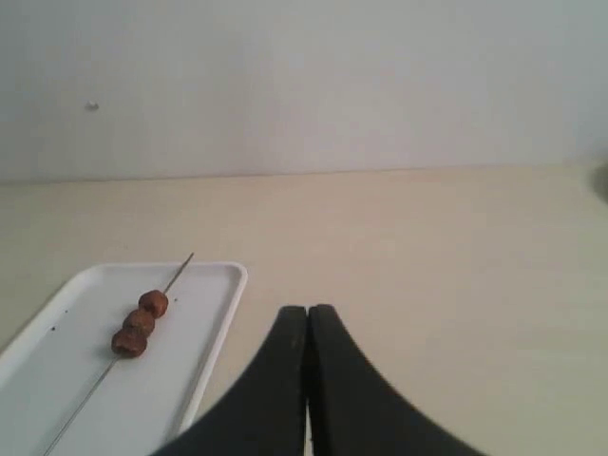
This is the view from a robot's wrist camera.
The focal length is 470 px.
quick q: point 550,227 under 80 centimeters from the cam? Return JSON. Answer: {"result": true}
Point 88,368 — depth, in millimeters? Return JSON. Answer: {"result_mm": 386}
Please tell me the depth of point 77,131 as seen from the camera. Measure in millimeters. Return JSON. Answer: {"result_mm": 699}
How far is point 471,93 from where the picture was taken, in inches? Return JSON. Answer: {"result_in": 23.4}
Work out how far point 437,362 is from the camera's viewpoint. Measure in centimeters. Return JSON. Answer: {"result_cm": 35.6}
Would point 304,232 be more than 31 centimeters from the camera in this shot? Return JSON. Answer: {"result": true}
